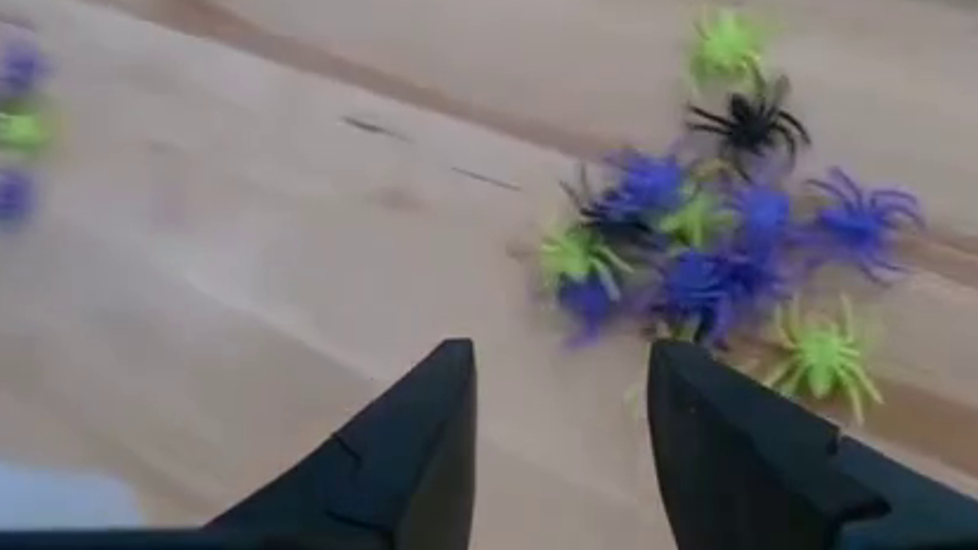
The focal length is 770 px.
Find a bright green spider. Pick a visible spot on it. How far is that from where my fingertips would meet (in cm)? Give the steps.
Where the fingertips would meet: at (575, 368), depth: about 10.9 cm
Bright green spider: at (577, 258), depth: about 22.6 cm
Ahead = object depth - fingertip depth = 22.6 - 10.9 = 11.7 cm
Right of the fingertips: about 1.2 cm
Down from the fingertips: about -1.3 cm
Total distance = sqrt(ahead^2 + right^2 + down^2) = sqrt(11.7^2 + 1.2^2 + (-1.3)^2) = 11.8 cm
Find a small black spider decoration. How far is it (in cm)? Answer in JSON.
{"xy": [757, 128], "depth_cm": 21.7}
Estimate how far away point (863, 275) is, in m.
0.20
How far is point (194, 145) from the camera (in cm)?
29.2
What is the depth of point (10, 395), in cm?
30.0
